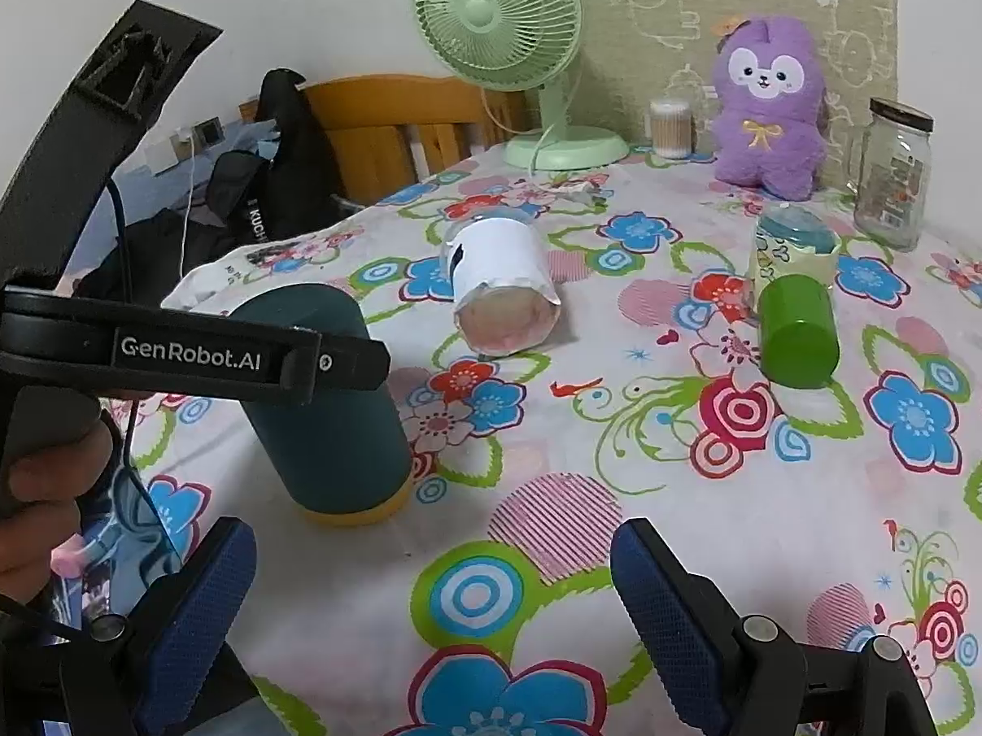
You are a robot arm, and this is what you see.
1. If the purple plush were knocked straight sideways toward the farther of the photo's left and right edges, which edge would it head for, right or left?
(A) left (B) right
A
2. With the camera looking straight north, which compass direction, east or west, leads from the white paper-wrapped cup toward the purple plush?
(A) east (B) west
A
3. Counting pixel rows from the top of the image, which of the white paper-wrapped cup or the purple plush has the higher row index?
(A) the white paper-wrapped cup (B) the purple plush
A
